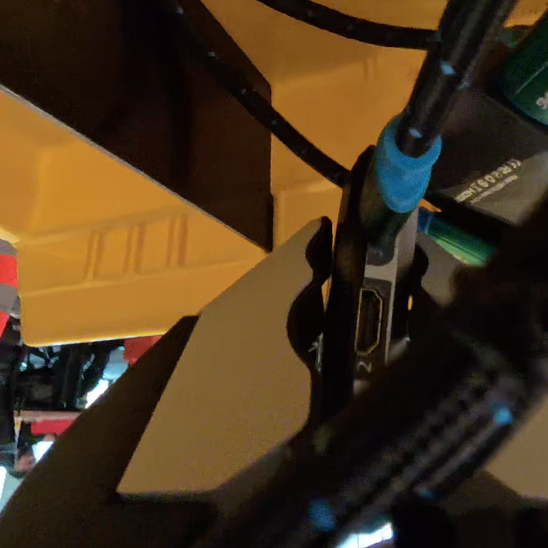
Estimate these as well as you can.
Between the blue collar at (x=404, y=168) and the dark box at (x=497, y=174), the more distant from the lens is the dark box.
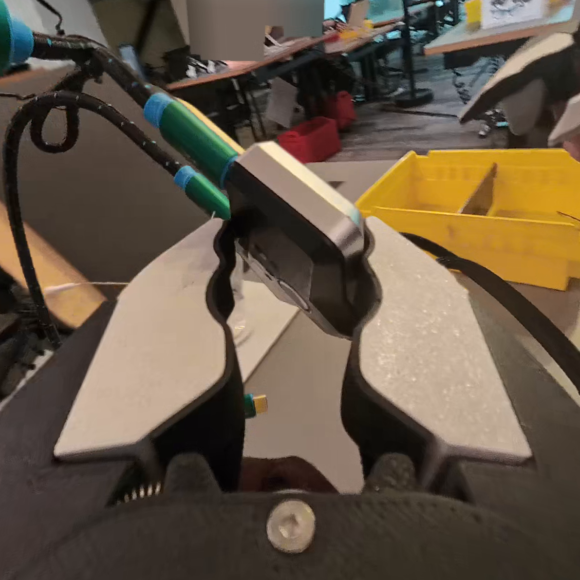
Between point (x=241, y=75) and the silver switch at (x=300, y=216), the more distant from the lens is point (x=241, y=75).
